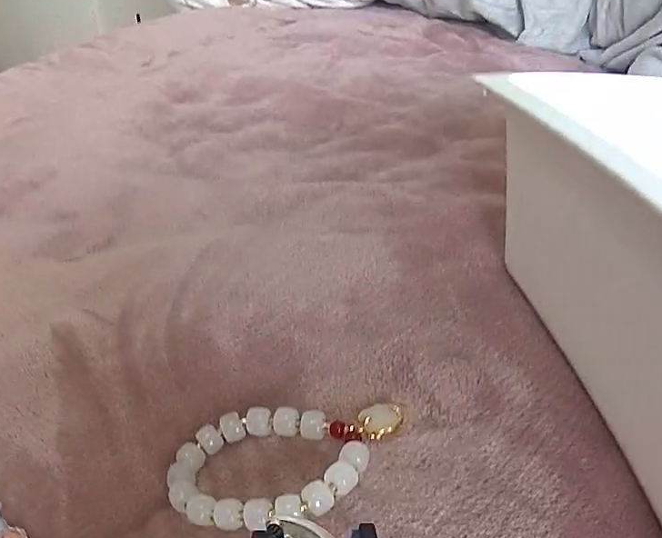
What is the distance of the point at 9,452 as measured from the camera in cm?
19.6

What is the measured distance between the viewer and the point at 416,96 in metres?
0.506

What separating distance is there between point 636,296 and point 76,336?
24.0 cm

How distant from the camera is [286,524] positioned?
0.364ft

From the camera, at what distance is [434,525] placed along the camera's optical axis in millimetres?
155

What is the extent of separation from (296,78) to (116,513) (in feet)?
1.559

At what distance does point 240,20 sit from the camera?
756 mm

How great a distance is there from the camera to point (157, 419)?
0.680 feet

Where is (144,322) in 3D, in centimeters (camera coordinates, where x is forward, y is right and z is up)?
(26.0, -9.0, -2.3)

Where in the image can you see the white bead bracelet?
(280,472)

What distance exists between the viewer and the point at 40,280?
0.301 metres

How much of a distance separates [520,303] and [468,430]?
8.4 cm

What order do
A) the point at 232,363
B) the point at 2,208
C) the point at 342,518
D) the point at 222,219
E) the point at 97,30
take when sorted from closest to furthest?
the point at 342,518 → the point at 232,363 → the point at 222,219 → the point at 2,208 → the point at 97,30

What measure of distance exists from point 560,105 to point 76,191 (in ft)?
1.087

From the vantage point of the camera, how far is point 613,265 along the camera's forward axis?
0.159 m

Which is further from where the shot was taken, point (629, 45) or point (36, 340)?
point (629, 45)

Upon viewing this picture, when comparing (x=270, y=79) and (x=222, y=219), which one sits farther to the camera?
(x=270, y=79)

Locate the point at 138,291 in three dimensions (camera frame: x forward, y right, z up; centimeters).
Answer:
(28.3, -10.0, -0.9)
